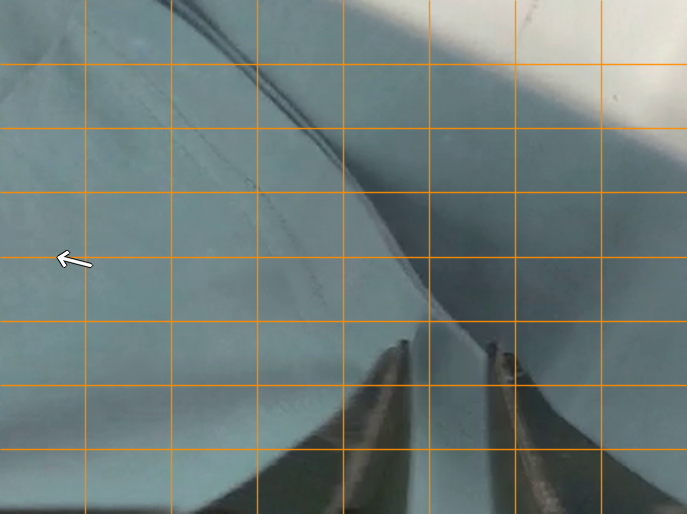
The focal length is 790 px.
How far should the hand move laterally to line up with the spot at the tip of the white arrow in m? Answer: 0.103 meters to the left
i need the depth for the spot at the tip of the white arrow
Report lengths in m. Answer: 0.206 meters
